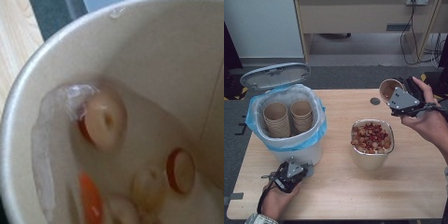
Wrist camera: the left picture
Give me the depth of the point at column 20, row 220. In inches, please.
2.5

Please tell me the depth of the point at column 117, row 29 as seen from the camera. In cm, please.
9.5

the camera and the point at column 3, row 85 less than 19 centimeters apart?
no

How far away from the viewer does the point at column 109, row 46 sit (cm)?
9.7

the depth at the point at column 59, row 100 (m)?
0.092

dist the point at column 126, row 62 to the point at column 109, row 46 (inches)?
0.5

